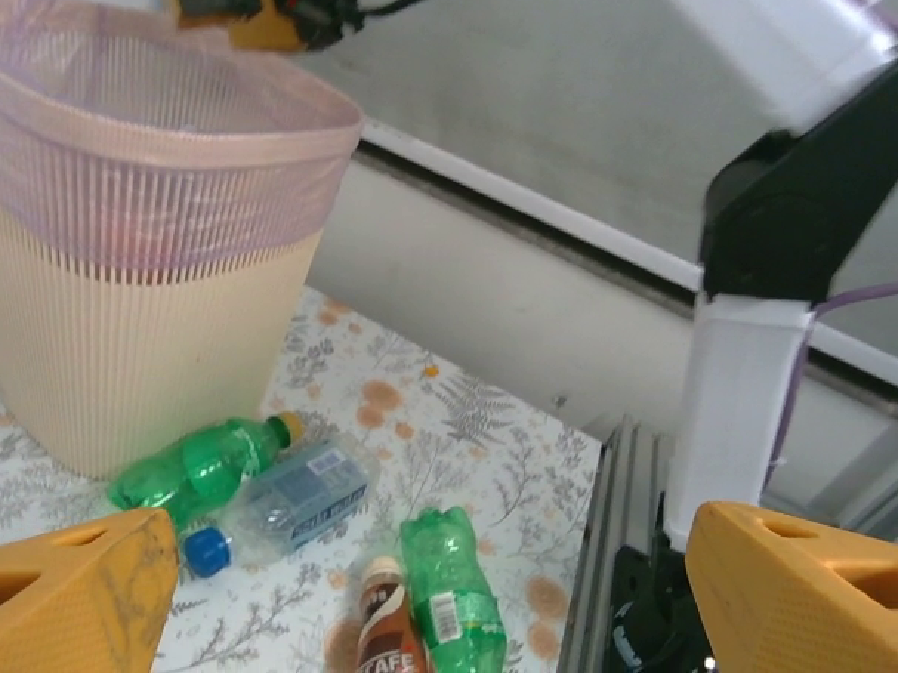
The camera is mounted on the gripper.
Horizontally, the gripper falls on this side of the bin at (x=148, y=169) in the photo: right
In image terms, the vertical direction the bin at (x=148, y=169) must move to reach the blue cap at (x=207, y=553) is down.
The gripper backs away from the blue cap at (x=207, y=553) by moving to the right.
